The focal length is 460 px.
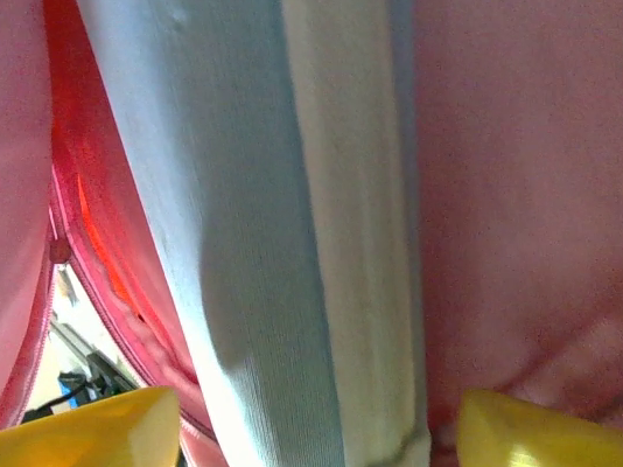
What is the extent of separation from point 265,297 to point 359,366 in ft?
0.09

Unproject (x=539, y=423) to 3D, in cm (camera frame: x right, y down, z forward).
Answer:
(3.7, 3.1, 7.4)

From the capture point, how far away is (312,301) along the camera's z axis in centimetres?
9.9

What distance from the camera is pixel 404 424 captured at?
0.375 ft

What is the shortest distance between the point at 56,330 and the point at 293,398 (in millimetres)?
649

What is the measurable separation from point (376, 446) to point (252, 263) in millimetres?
58

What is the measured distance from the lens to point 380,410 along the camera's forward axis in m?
0.11

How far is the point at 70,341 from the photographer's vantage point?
60.9 cm

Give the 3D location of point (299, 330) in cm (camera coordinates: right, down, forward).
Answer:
(-0.3, 2.2, 10.1)

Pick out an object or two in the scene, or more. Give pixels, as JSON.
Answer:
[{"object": "pale blue-grey slab", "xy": [291, 199]}]

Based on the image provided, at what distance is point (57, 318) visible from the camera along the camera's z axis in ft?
2.07

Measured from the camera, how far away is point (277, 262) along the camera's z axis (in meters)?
0.10

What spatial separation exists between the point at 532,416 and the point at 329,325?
1.69 inches

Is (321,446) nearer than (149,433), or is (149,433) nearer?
(149,433)

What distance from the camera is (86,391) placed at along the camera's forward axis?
1.903 ft

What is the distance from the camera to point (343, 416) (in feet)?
0.36
